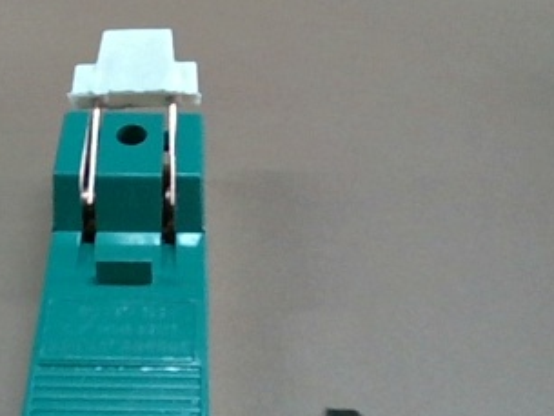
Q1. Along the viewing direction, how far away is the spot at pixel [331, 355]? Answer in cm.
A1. 21.2

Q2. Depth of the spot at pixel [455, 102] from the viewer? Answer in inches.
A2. 11.8

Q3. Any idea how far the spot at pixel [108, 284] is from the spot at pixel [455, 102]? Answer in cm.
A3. 17.8

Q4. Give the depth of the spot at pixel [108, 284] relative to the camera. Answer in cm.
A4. 18.2

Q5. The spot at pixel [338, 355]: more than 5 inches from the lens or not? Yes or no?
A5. Yes

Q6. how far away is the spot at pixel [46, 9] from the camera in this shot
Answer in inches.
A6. 12.6

